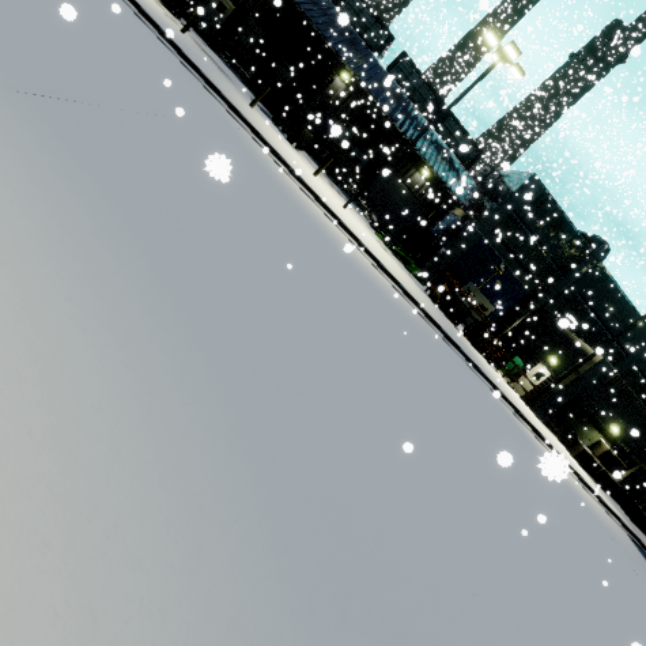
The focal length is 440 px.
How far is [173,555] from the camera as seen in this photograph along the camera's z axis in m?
2.49

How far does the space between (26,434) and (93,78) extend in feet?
21.0

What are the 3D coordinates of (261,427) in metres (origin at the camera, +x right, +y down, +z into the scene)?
(-0.51, 0.89, 3.85)

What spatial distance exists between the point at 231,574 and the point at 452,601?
8.98 feet

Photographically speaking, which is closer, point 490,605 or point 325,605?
point 325,605

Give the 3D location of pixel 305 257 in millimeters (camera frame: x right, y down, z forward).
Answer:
(-346, -1413, 9230)

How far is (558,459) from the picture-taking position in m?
2.26

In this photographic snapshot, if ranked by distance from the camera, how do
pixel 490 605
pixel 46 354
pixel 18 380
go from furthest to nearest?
1. pixel 490 605
2. pixel 46 354
3. pixel 18 380

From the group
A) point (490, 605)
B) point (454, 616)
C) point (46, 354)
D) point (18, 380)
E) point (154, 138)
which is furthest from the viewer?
point (154, 138)

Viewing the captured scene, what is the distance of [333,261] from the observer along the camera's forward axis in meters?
11.3

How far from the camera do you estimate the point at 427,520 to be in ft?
16.9

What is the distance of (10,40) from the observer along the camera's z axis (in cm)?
533

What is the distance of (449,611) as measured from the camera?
13.7 feet

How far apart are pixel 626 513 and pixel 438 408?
2600 cm

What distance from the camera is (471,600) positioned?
15.2 ft

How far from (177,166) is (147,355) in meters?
4.54

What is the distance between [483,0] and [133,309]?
7100mm

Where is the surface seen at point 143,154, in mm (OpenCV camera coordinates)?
(-2467, -2359, 6116)

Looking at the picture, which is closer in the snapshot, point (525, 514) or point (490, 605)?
point (490, 605)

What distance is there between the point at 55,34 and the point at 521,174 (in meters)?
29.6

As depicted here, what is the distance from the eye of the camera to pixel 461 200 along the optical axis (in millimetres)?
29556

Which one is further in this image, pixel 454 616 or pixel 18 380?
pixel 454 616

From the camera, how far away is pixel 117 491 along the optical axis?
2.49m
